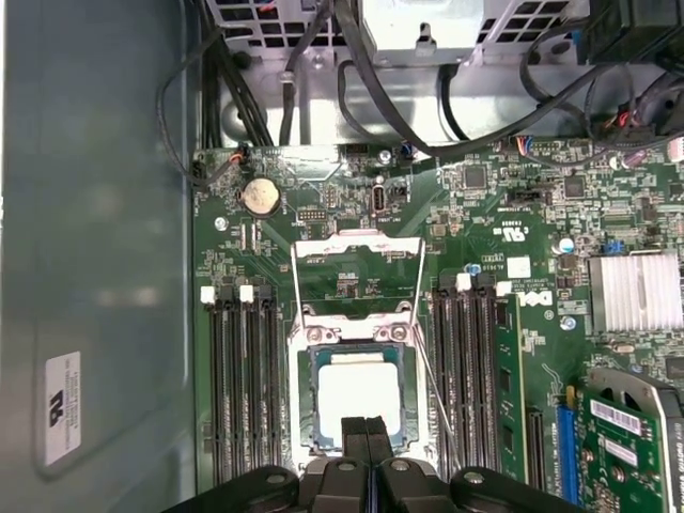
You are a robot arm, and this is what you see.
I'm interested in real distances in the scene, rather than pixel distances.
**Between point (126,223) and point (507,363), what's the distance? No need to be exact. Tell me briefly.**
Around 0.19 meters, point to point.

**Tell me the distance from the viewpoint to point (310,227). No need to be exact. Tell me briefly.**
It's roughly 0.24 meters from the lens.

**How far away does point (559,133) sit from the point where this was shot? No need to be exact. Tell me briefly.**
It's about 0.26 meters away.

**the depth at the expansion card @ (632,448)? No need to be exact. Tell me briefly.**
Looks like 0.18 meters.

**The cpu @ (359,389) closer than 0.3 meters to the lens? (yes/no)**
Yes

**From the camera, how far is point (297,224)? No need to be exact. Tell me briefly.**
Looks like 0.24 meters.

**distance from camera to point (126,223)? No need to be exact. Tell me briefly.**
Depth: 0.17 meters.

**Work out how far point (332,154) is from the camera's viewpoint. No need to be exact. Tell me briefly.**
0.24 meters.

